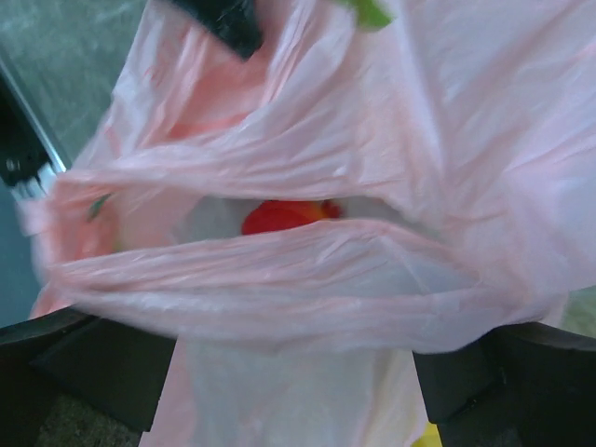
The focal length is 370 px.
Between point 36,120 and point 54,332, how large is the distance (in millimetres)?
420

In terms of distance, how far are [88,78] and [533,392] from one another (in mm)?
428

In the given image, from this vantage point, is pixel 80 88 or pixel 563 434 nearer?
pixel 563 434

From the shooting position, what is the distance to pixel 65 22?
357 millimetres

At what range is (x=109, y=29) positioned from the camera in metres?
0.34

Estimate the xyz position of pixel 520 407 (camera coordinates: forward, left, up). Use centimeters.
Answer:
(6.6, -3.9, -3.4)

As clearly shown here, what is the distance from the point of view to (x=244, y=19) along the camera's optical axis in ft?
0.48

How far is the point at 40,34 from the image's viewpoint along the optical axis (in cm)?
37.0

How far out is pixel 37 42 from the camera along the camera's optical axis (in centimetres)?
37.3

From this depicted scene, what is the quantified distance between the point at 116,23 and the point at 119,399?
14.06 inches

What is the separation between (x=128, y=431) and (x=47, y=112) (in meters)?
0.40

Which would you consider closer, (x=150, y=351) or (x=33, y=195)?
(x=150, y=351)

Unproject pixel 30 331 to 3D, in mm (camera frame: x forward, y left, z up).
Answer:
(77, 58, -23)

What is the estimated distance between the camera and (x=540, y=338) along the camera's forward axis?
0.07m

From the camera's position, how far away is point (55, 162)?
39.3 cm

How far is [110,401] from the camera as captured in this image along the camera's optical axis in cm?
9.2

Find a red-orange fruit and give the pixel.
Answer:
(280, 217)

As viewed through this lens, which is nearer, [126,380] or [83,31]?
[126,380]
